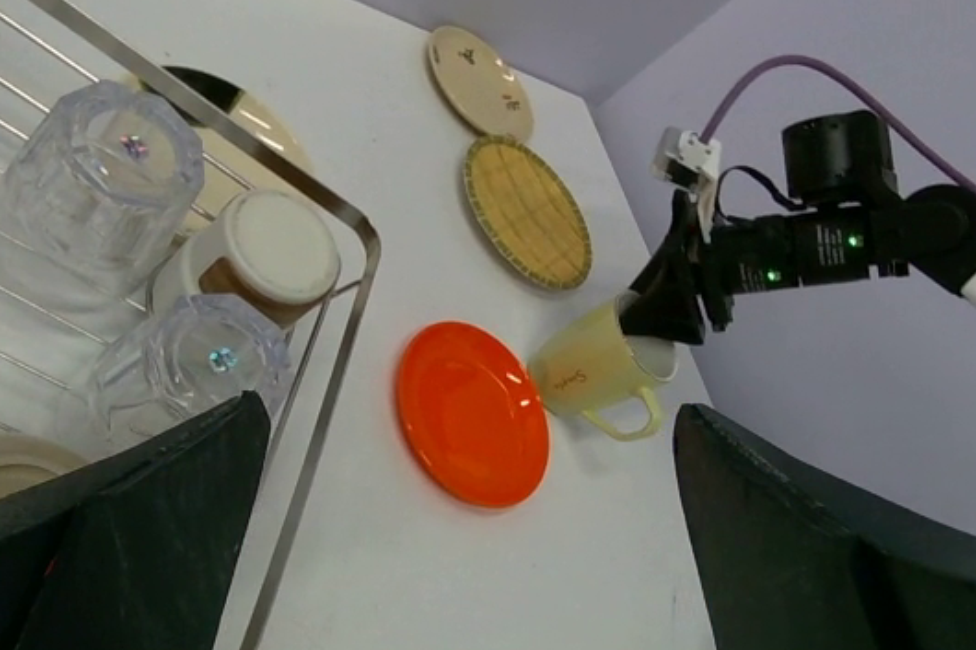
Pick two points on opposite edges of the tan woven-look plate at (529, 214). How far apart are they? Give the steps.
Physical size ~ 17.6 cm
Endpoints: (477, 141), (577, 284)
Size in pixels = sqrt((577 - 477)**2 + (284 - 141)**2) = 174 px
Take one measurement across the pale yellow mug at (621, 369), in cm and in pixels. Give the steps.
Physical size ~ 10.0 cm
Endpoints: (568, 413), (660, 339)
Size in pixels = sqrt((660 - 568)**2 + (413 - 339)**2) = 118 px
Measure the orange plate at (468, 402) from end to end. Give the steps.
Physical size ~ 15.0 cm
Endpoints: (427, 328), (515, 504)
Size in pixels = sqrt((515 - 427)**2 + (504 - 328)**2) = 197 px
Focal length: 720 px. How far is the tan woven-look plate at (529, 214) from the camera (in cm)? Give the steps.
Depth = focal length * physical size / size in pixels = 720 * 17.6 / 174 = 72.8 cm
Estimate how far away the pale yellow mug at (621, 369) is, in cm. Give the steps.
Depth = focal length * physical size / size in pixels = 720 * 10.0 / 118 = 61.0 cm
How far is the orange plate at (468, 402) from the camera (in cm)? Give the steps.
Depth = focal length * physical size / size in pixels = 720 * 15.0 / 197 = 54.8 cm
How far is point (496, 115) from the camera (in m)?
0.796
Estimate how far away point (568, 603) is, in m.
0.557
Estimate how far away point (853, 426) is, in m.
0.812
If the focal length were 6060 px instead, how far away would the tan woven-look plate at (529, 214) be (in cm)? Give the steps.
Depth = focal length * physical size / size in pixels = 6060 * 17.6 / 174 = 613.0 cm
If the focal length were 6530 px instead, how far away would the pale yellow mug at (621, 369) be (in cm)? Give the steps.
Depth = focal length * physical size / size in pixels = 6530 * 10.0 / 118 = 553.4 cm
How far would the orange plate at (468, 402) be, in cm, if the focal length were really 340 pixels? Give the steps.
Depth = focal length * physical size / size in pixels = 340 * 15.0 / 197 = 25.9 cm
